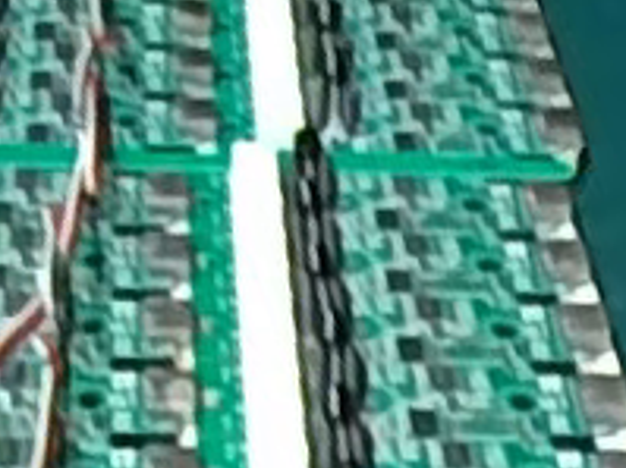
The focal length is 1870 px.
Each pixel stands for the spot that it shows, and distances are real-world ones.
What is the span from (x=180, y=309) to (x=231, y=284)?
10mm

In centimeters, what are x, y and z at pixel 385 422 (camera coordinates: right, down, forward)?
(1.0, 2.7, 27.0)

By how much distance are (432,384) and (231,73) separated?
0.282ft

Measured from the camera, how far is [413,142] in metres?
0.327

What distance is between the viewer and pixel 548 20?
363mm

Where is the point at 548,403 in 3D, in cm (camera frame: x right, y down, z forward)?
(3.5, 2.5, 27.8)

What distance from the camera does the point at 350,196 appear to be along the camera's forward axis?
31.3cm

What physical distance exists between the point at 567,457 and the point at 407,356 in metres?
0.030

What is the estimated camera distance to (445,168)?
0.321 meters

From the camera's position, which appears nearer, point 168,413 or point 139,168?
point 168,413

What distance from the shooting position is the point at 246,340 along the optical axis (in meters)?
0.282

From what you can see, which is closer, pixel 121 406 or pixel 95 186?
pixel 121 406

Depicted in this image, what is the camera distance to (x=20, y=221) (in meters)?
0.301

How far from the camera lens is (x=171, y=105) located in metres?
0.328

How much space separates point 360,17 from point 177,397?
0.360 feet

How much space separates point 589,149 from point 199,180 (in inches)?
2.79

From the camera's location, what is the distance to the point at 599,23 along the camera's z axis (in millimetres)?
366

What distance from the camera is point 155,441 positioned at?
266mm

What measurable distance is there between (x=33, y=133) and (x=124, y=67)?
0.081ft

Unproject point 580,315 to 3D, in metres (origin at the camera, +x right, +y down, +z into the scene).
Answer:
(0.041, 0.013, 0.293)
